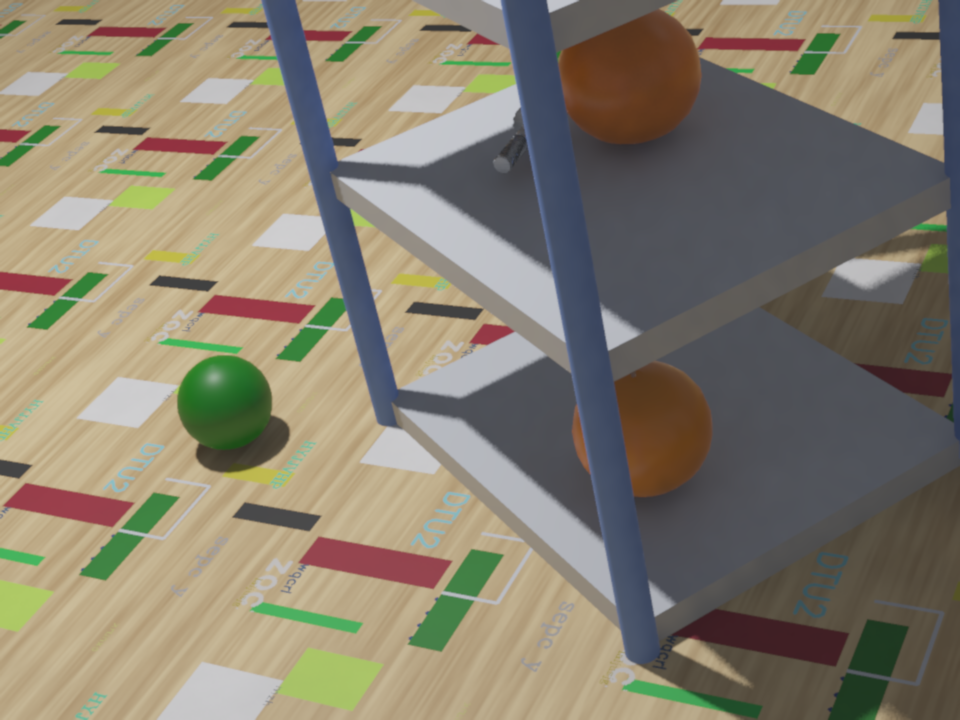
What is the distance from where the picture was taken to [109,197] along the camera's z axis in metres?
1.327

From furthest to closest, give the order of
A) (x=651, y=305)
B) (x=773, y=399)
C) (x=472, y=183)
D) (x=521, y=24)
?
1. (x=773, y=399)
2. (x=472, y=183)
3. (x=651, y=305)
4. (x=521, y=24)

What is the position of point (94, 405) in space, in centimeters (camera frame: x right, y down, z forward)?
(-24.9, 2.9, 107.4)

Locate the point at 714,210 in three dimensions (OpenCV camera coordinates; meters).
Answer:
(0.111, -0.071, 0.790)

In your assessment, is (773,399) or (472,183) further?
(773,399)

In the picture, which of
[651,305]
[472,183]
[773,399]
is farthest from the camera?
[773,399]

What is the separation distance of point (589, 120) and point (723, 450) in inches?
7.54

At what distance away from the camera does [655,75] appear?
0.817 meters

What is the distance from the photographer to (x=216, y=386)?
96.9 centimetres

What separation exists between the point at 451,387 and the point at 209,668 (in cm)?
23.1

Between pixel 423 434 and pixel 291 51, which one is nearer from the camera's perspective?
pixel 291 51

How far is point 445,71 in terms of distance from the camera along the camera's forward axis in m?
1.408

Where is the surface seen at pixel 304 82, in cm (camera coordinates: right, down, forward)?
(-9.2, -14.5, 87.1)

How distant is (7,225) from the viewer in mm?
1320

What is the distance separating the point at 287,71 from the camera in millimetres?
867

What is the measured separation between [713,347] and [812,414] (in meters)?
0.090

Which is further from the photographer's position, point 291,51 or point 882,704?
point 291,51

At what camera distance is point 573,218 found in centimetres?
65.9

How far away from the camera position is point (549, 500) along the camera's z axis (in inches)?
34.67

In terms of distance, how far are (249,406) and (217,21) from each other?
2.412ft

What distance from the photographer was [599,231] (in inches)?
31.24

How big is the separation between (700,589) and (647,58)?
26.0 cm

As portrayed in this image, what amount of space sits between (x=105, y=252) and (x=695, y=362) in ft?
1.655
